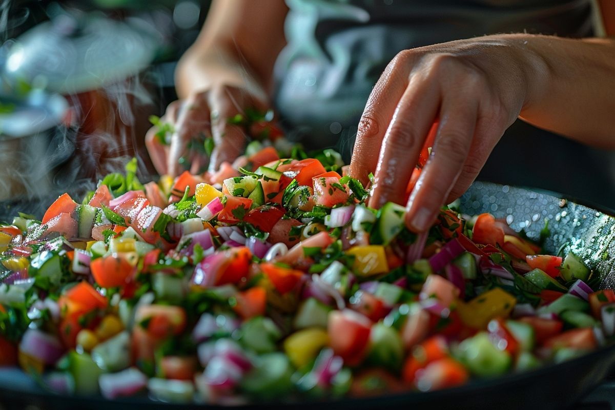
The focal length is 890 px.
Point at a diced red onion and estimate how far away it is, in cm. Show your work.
Pixel: (122, 383)
Edge pixels: (100, 387), (147, 378)
Size in pixels = √((147 - 100)² + (387 - 378)²) = 48 px
True size ≈ 2.0 cm
Distance from the camera = focal length × true size / size in pixels = 890 × 2.0 / 48 = 37.1 cm
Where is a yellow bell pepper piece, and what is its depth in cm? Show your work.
Pixel: (486, 308)
Edge pixels: (460, 318), (514, 296)
Size in pixels = √((514 - 460)² + (318 - 296)²) = 58 px
True size ≈ 2.8 cm
Distance from the camera = focal length × true size / size in pixels = 890 × 2.8 / 58 = 43.0 cm
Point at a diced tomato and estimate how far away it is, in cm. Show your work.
Pixel: (348, 335)
Edge pixels: (344, 309), (354, 364)
Size in pixels = √((354 - 344)² + (364 - 309)²) = 56 px
True size ≈ 2.5 cm
Distance from the camera = focal length × true size / size in pixels = 890 × 2.5 / 56 = 39.7 cm
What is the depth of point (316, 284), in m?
0.43
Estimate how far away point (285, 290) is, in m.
0.43
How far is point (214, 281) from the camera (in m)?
0.43
